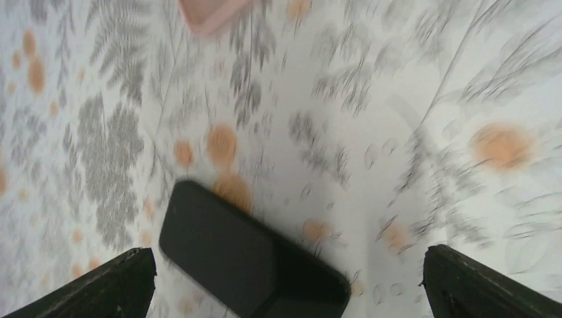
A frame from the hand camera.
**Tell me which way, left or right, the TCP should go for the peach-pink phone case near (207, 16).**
Left, I think.

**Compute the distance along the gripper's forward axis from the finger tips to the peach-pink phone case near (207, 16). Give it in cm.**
15.8cm from the fingertips.

